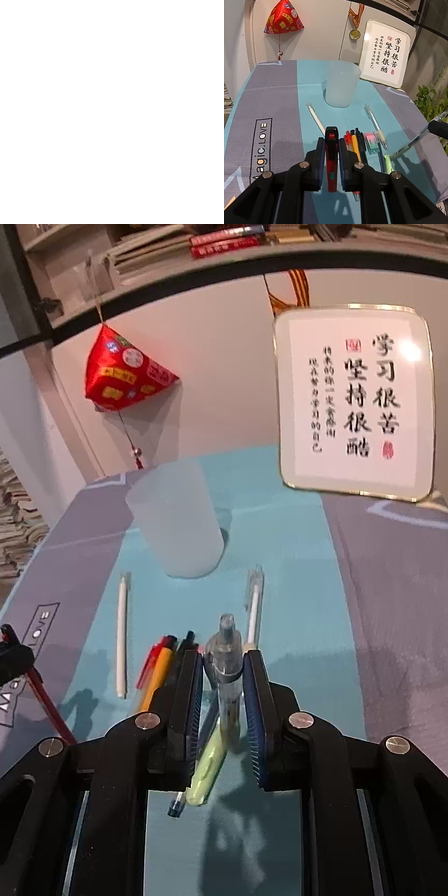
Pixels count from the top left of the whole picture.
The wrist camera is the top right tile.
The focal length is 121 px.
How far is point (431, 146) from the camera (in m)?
0.25
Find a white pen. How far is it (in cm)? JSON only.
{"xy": [315, 119], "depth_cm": 25.3}
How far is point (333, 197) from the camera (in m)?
0.15
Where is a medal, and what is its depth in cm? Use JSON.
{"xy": [354, 33], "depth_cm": 57.6}
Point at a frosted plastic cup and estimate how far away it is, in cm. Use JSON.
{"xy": [342, 84], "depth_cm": 24.8}
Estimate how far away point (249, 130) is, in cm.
20.3
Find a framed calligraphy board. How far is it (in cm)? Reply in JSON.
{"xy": [386, 55], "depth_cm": 37.9}
